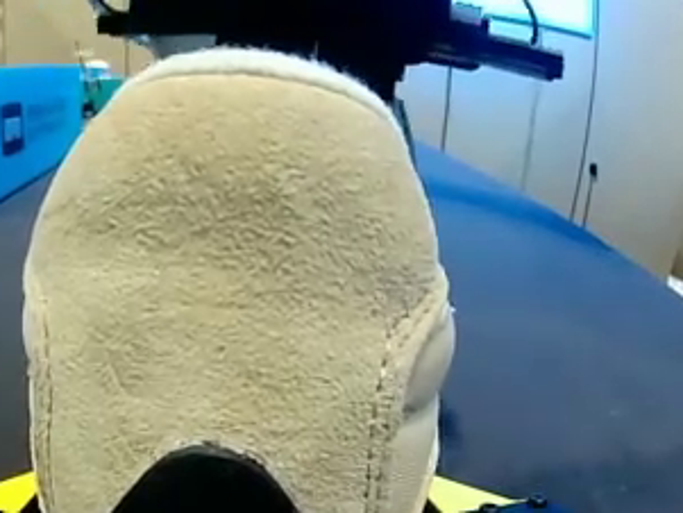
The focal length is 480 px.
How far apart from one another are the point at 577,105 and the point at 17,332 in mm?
2523

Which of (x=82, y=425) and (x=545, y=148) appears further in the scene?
(x=545, y=148)

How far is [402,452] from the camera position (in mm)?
75

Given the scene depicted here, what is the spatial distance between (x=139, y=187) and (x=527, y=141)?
7.635 ft

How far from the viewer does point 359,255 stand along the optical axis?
0.07m

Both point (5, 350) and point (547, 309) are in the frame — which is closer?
point (5, 350)

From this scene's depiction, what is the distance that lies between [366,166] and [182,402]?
45mm

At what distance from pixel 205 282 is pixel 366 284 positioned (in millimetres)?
24

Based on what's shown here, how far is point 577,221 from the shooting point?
7.694ft

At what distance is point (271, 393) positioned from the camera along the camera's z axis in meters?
0.07

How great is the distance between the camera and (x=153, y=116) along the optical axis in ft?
0.22

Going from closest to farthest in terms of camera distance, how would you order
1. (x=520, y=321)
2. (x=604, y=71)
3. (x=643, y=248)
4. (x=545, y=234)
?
(x=520, y=321) → (x=545, y=234) → (x=604, y=71) → (x=643, y=248)

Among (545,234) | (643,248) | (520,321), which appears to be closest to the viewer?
(520,321)

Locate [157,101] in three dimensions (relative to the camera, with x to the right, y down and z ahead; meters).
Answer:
(-0.027, -0.025, 0.068)

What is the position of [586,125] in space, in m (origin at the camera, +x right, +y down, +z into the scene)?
(1.283, -0.667, 2.176)

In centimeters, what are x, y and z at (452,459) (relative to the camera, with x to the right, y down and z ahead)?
(4.4, 7.2, 16.2)

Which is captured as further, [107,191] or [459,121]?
[459,121]

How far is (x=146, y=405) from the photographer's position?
64 millimetres

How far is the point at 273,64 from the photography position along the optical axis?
7.2cm

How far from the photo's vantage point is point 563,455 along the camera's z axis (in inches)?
6.67

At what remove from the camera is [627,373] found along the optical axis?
9.18 inches

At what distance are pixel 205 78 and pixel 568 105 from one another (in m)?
2.52

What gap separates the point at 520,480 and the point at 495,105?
7.205ft
